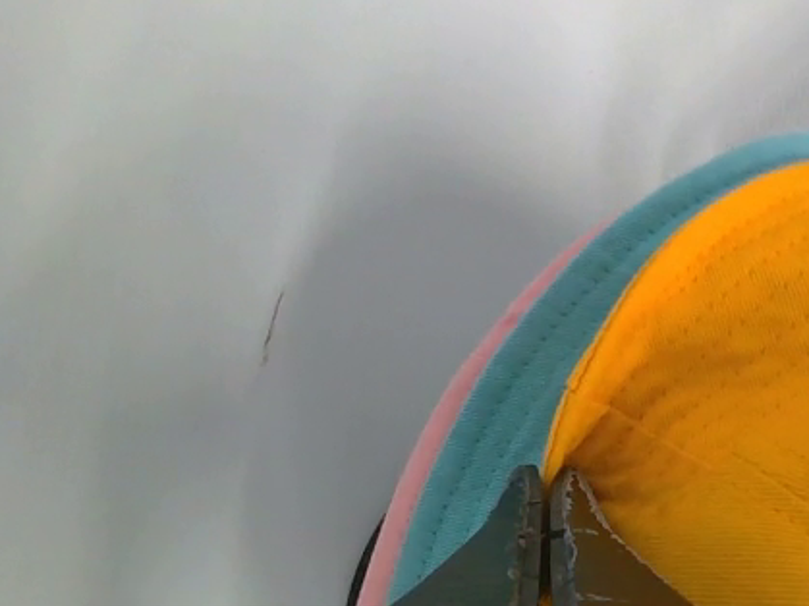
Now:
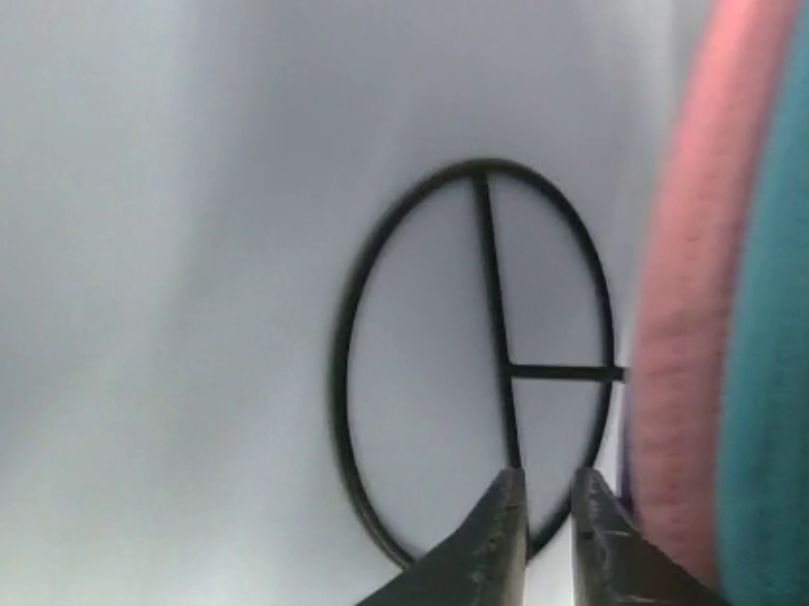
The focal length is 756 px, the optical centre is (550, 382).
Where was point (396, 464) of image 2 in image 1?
out of view
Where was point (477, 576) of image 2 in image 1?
on the gripper
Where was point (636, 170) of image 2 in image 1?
hidden
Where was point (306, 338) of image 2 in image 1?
out of view
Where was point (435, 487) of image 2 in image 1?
out of view
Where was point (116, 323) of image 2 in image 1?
out of view
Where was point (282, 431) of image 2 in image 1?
out of view
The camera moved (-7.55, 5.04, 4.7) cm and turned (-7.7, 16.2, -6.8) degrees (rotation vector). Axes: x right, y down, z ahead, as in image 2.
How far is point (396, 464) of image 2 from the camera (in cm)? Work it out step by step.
Same point in image 1: out of view, so can't triangulate
Depth by eye ≈ 22.7 cm
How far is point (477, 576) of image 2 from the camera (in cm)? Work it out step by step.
Same point in image 1: it moves with the camera, so can't triangulate
Depth by eye ≈ 9.0 cm
